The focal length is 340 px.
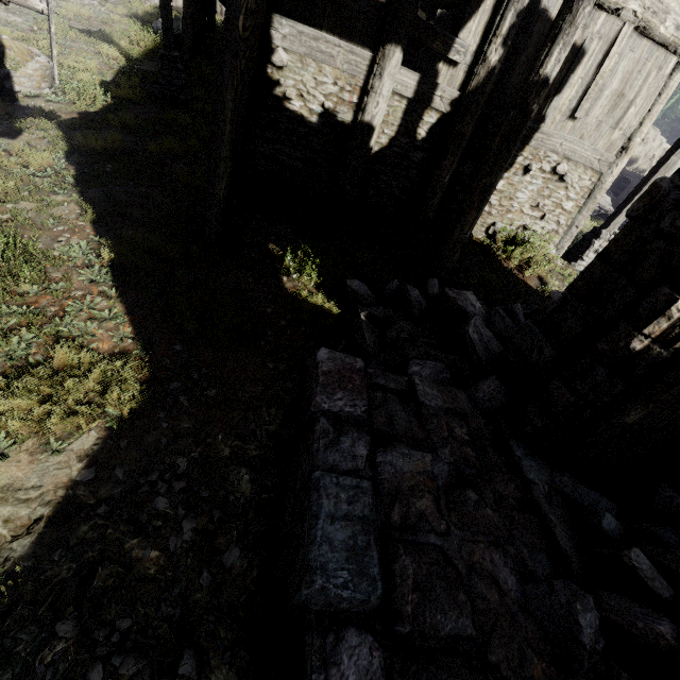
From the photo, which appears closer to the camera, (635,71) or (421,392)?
(421,392)

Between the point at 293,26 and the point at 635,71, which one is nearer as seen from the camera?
the point at 293,26

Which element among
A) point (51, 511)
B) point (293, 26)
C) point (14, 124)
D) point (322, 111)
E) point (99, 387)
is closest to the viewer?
point (51, 511)

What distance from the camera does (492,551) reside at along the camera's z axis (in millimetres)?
2688

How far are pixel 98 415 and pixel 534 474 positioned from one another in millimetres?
4349

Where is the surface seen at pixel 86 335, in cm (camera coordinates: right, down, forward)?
(-308, -6, 414)

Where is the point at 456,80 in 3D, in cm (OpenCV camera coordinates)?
(243, -543, 710)

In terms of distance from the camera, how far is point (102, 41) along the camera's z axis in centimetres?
1262

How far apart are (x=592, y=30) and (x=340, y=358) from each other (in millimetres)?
8976

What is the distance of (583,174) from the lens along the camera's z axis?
9055 millimetres

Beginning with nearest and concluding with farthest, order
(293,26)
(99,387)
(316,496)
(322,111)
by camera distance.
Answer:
(316,496) → (99,387) → (293,26) → (322,111)

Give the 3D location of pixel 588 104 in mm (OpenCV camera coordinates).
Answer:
(5686, -5394, 7793)

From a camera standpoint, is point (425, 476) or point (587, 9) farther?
point (587, 9)

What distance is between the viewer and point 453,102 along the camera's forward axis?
7.30 metres

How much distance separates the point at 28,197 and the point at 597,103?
38.9ft

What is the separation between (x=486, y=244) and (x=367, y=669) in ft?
30.5

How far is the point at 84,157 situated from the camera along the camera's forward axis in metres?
7.31

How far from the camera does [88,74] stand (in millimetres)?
10336

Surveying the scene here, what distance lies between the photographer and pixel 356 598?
2.02 meters

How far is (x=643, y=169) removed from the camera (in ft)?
90.4

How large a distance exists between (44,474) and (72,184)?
5699mm

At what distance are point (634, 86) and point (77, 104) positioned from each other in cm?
1378

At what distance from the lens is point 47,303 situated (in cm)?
436
